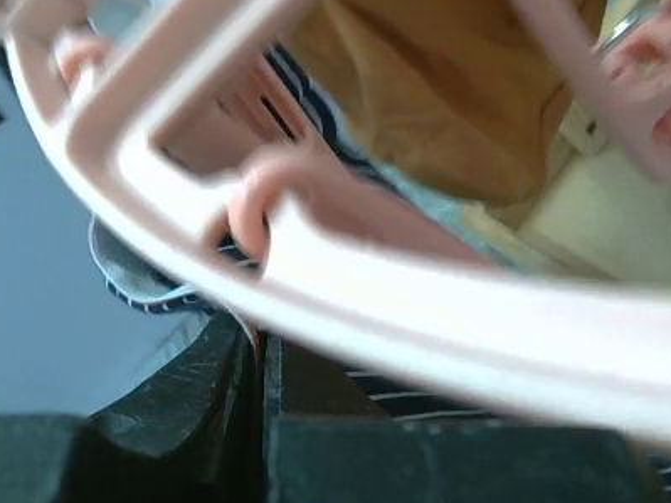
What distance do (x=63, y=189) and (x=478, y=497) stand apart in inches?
23.97

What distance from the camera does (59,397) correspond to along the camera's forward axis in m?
0.757

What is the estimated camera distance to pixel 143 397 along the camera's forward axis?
0.275 feet

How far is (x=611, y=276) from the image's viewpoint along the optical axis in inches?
17.85

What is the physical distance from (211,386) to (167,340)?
2.304ft

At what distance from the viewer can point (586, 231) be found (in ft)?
1.570

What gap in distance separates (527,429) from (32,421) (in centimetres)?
2.5

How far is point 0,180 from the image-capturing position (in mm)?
550

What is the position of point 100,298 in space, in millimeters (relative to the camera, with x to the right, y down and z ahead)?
(-248, 49, 683)

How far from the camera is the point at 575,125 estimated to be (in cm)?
47.8

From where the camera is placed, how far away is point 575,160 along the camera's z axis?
0.502 meters

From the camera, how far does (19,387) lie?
72.1cm

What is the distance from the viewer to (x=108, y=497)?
1.52 inches

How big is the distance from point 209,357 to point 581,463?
2.84 inches

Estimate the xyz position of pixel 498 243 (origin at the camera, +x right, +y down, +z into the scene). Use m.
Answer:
(0.113, -0.006, 0.471)

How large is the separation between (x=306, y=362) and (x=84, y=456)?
0.065 metres

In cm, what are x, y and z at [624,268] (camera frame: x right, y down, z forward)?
(19.1, 1.1, 45.2)
